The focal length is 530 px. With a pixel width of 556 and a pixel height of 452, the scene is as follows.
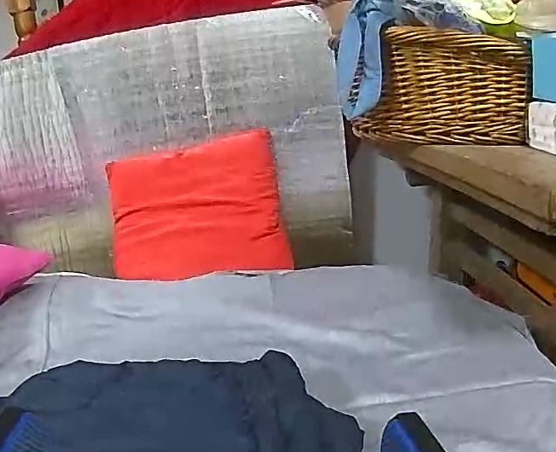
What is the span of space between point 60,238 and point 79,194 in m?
0.13

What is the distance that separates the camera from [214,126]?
4.044ft

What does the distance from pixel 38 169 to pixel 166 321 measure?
62.5cm

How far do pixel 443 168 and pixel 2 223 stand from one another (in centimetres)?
107.1

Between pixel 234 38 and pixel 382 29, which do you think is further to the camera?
pixel 234 38

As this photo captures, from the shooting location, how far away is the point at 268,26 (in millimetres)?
1151

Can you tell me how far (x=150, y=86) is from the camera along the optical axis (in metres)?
1.19

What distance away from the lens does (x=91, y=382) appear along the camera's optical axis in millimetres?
536

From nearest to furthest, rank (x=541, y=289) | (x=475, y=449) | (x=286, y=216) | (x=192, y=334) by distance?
1. (x=475, y=449)
2. (x=192, y=334)
3. (x=541, y=289)
4. (x=286, y=216)

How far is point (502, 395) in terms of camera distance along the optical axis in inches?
22.69

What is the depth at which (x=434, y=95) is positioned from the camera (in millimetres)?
846

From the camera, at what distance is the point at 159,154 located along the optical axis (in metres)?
1.21

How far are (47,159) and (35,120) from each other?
0.338ft

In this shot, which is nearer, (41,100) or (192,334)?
(192,334)

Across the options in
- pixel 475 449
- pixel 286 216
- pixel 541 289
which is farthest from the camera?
pixel 286 216

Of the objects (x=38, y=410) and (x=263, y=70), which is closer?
(x=38, y=410)

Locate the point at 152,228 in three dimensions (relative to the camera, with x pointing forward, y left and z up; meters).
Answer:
(1.124, 0.275, -0.006)

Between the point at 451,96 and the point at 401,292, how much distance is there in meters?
0.35

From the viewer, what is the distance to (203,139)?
1240 mm

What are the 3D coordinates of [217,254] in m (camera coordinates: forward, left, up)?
(1.088, 0.127, -0.060)

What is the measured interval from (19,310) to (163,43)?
68.6 centimetres

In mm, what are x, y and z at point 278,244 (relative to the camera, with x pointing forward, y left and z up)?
(1127, -1, -40)

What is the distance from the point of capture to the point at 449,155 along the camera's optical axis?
2.643 feet
